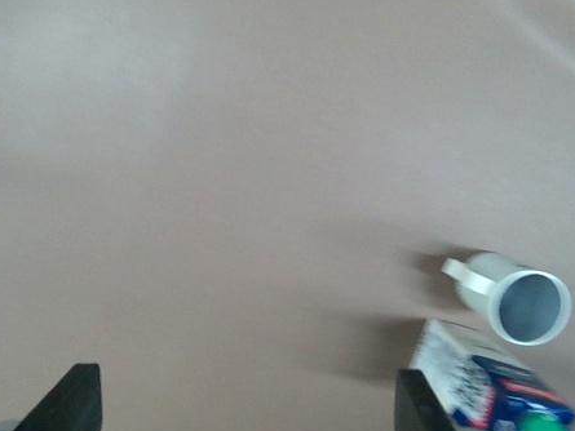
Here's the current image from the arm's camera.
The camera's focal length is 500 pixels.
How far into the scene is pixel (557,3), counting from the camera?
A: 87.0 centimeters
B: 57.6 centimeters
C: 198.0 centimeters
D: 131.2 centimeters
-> B
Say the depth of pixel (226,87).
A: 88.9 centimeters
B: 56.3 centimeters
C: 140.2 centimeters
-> B
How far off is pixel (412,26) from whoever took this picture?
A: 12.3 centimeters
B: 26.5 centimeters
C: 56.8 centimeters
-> C
